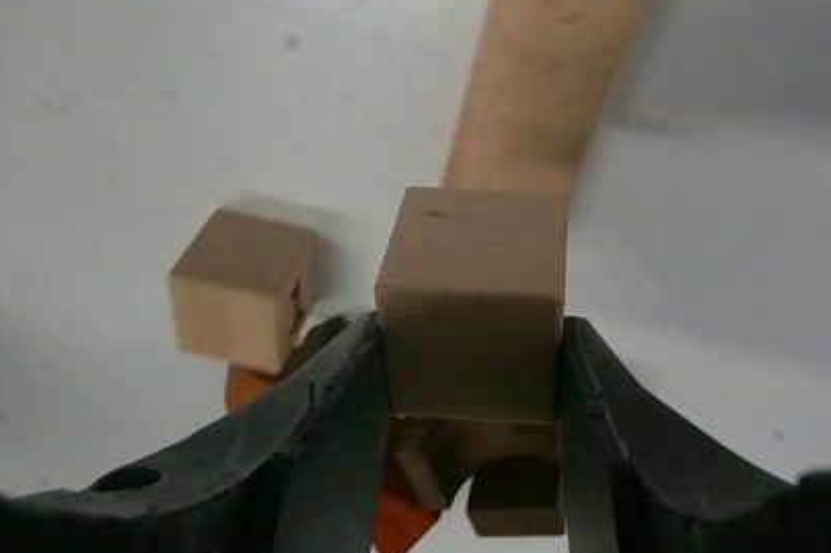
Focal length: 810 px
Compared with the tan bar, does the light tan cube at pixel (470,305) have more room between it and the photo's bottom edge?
No
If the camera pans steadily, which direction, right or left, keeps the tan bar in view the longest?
Right
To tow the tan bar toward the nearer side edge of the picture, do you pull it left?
No
